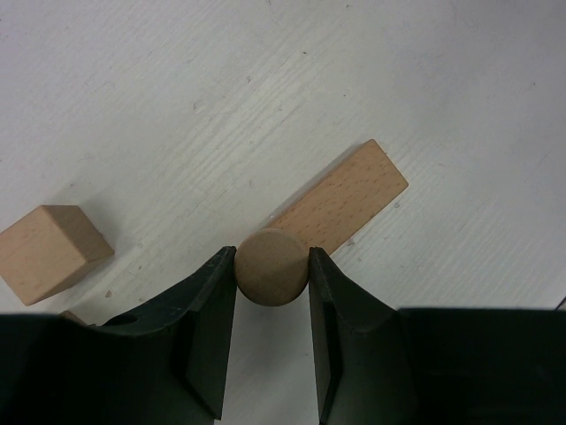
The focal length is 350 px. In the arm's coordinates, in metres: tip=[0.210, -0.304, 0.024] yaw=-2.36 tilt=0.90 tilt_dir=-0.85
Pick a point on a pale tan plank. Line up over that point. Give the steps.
Pale tan plank: pixel (345, 197)
Where the gripper would land: (269, 272)
Offset right in the image ≈ 0.037 m
Offset up in the image ≈ 0.034 m
Image right, in the arm's axes = (cos(yaw), sin(yaw)) = (cos(-2.36), sin(-2.36)) = (-0.710, -0.704)
Image up, in the arm's axes = (-sin(yaw), cos(yaw)) = (0.704, -0.710)
Move = offset right × image right + offset up × image up = 0.037 × (-0.710, -0.704) + 0.034 × (0.704, -0.710) = (-0.002, -0.050) m
Goal = tip + move = (0.210, -0.304) + (-0.002, -0.050) = (0.208, -0.354) m
Distance to move = √((-0.002)² + (-0.050)²) = 0.050 m
Lined up before moving (within 0.02 m)? 0.050 ≥ 0.02, so no
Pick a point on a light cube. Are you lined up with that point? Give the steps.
Light cube: pixel (49, 252)
Where the gripper would land: (269, 272)
Offset right in the image ≈ -0.089 m
Offset up in the image ≈ 0.008 m
Image right, in the arm's axes = (cos(yaw), sin(yaw)) = (cos(-2.36), sin(-2.36)) = (-0.710, -0.704)
Image up, in the arm's axes = (-sin(yaw), cos(yaw)) = (0.704, -0.710)
Move = offset right × image right + offset up × image up = -0.089 × (-0.710, -0.704) + 0.008 × (0.704, -0.710) = (0.069, 0.057) m
Goal = tip + move = (0.210, -0.304) + (0.069, 0.057) = (0.279, -0.247) m
Distance to move = √(0.069² + 0.057²) = 0.089 m
Lined up (within 0.02 m)? 0.089 ≥ 0.02, so no
